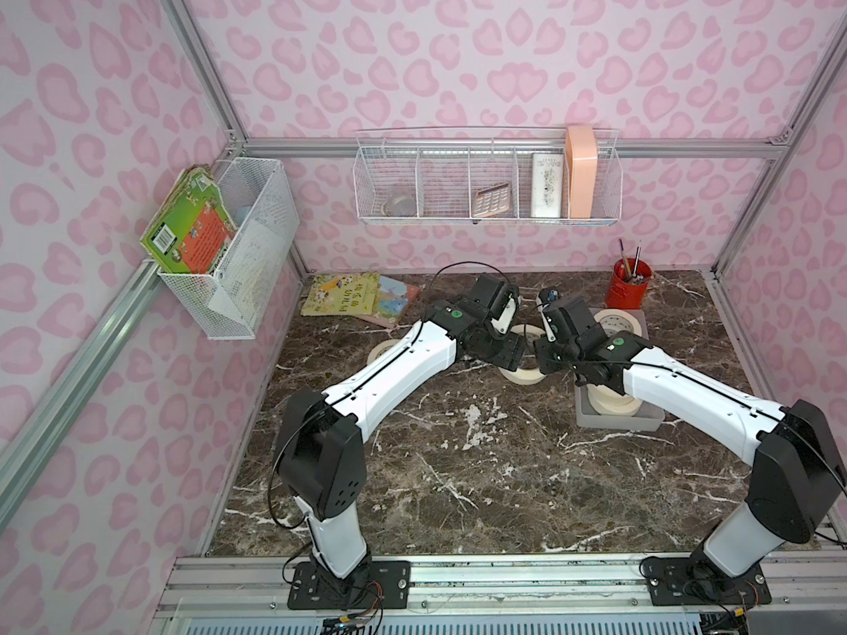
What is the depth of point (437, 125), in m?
0.960
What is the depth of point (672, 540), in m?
0.796
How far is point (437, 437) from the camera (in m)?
0.927
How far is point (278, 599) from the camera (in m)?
0.737
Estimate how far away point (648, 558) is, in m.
0.769
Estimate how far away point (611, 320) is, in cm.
104.5
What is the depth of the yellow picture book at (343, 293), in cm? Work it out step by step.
Edges: (307, 293), (379, 293)
Physical size ≈ 20.2 cm
Size in pixels = 379 − 307 = 72 px
Focal length ≈ 440 px
Depth = focal length × physical size / size in pixels = 440 × 20.2 / 72 = 123.4 cm
